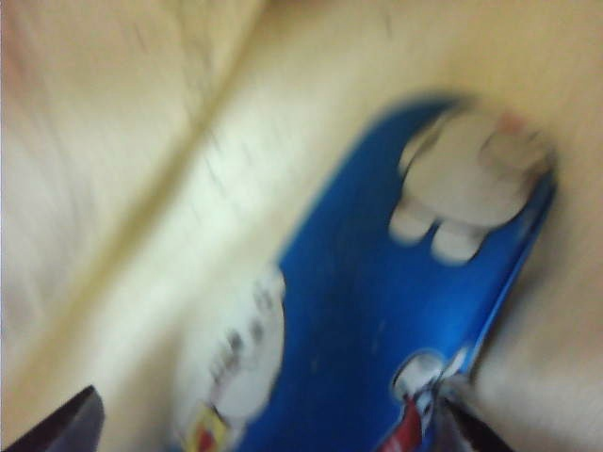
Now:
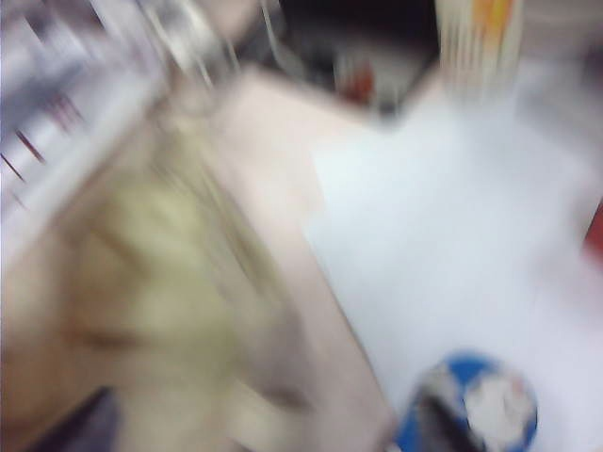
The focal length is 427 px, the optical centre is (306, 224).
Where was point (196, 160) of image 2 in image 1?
out of view
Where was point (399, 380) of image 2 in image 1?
out of view
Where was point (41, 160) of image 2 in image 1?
out of view
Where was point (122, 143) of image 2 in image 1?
out of view
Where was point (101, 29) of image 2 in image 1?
out of view
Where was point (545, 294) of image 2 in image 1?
out of view
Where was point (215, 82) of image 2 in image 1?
out of view
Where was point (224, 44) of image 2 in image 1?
out of view
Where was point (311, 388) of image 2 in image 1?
out of view
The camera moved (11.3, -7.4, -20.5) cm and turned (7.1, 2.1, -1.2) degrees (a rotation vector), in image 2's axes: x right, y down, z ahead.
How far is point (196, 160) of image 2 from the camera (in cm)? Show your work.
In image 1: out of view, so can't triangulate
Depth by eye ~ 47.7 cm
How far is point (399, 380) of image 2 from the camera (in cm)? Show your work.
In image 1: out of view, so can't triangulate
Depth by eye ~ 30.0 cm
